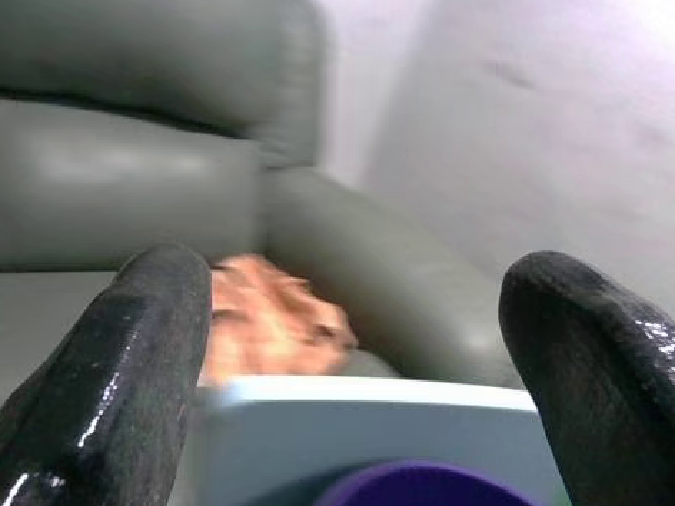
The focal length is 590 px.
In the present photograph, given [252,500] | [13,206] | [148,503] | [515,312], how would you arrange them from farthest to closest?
[13,206] > [252,500] > [515,312] > [148,503]

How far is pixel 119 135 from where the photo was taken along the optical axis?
87.5 centimetres

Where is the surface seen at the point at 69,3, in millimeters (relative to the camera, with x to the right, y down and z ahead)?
(-377, -350, 780)

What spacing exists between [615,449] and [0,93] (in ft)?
3.04

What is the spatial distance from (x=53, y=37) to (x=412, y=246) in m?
0.63

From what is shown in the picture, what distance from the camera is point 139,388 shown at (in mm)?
63

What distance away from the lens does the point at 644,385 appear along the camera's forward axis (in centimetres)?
6.6

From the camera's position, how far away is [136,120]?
0.90 meters

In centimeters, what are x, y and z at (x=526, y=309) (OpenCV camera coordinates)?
(3.0, 0.9, 9.5)

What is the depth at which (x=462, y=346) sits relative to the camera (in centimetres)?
81.1

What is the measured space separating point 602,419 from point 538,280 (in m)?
0.02

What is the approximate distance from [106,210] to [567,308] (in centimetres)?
85.3

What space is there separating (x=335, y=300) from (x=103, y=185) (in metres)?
0.40

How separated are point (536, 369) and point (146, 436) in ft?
0.19

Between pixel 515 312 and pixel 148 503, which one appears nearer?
pixel 148 503

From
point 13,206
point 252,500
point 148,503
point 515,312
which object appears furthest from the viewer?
point 13,206

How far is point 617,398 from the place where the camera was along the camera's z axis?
0.228 ft

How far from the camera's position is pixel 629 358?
0.226 ft

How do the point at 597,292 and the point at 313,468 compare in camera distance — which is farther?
the point at 313,468

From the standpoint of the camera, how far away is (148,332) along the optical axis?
0.07 meters

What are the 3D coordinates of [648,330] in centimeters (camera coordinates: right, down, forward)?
(3.7, 0.9, 7.1)

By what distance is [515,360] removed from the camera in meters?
0.10

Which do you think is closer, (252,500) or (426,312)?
(252,500)
